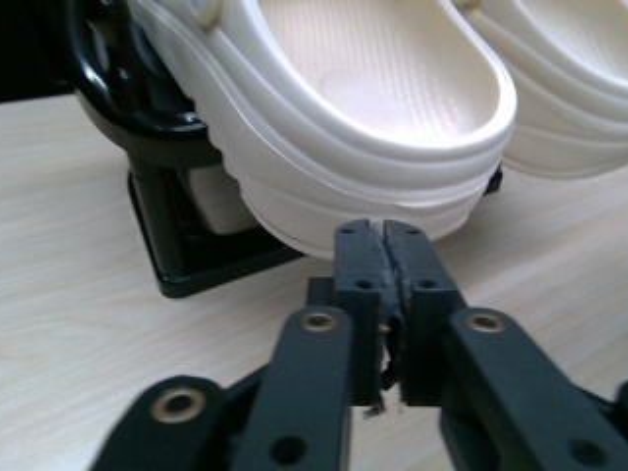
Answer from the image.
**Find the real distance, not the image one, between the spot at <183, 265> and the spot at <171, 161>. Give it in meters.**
0.077 meters.

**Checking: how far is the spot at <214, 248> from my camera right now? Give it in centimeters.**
26.8 centimeters.

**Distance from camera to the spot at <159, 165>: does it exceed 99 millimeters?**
Yep.

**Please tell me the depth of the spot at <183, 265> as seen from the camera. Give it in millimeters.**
249 millimeters.

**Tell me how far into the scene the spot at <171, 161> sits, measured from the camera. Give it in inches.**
7.5 inches.

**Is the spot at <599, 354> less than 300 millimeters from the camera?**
Yep.

